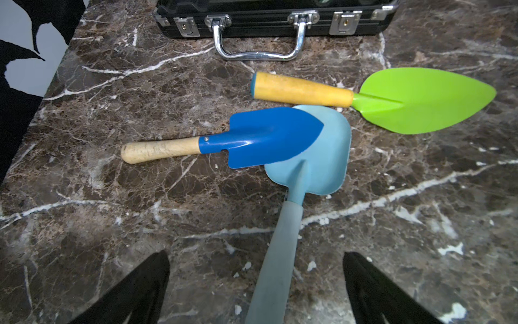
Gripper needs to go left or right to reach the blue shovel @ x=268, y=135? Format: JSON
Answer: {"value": "right"}
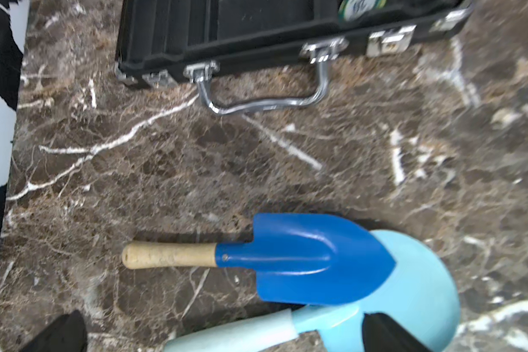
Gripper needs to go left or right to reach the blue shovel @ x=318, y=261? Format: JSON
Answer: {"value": "right"}
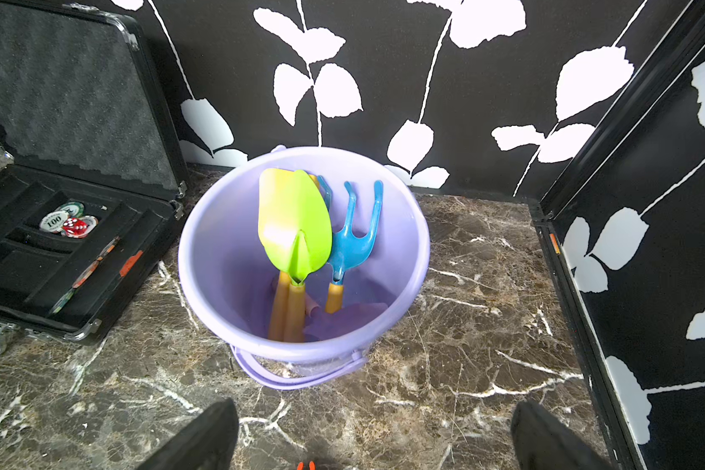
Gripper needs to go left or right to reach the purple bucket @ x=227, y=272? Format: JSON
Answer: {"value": "left"}
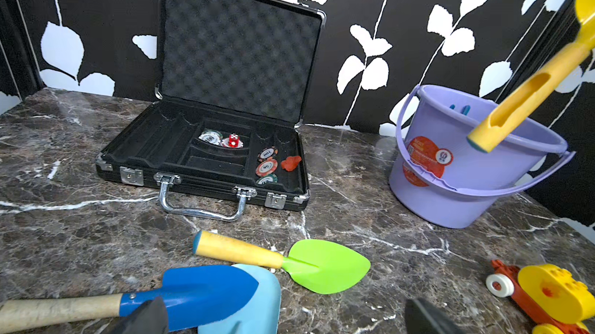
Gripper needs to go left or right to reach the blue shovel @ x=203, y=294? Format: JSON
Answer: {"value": "left"}
